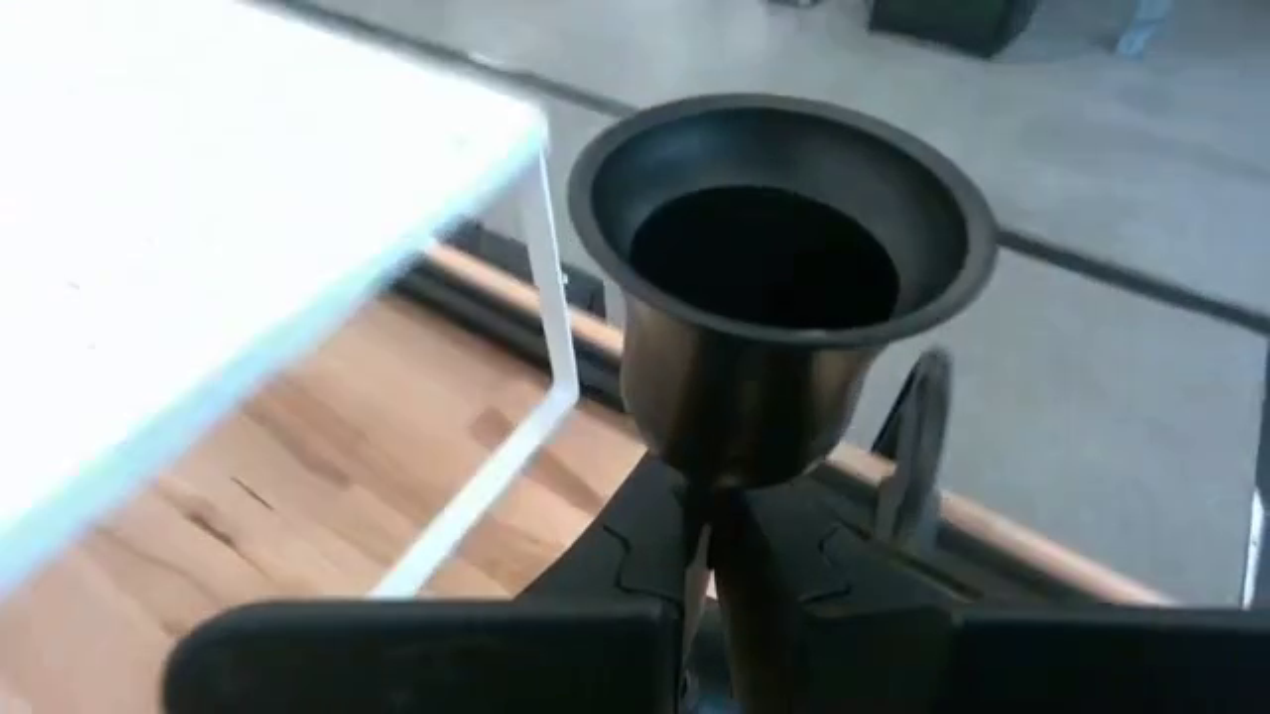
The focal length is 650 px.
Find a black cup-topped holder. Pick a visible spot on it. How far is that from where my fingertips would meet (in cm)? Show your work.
Where the fingertips would meet: at (699, 472), depth ≈ 10.9 cm
Black cup-topped holder: at (774, 268), depth ≈ 9.4 cm
Ahead = object depth − fingertip depth = 9.4 − 10.9 = -1.5 cm
Right of the fingertips ≈ 1.0 cm
Down from the fingertips ≈ -3.2 cm
Distance = √(ahead² + right² + down²) = √((-1.5)² + 1.0² + (-3.2)²) = 3.7 cm
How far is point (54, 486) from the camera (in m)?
0.127
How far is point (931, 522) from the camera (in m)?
0.249
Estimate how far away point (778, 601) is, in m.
0.063
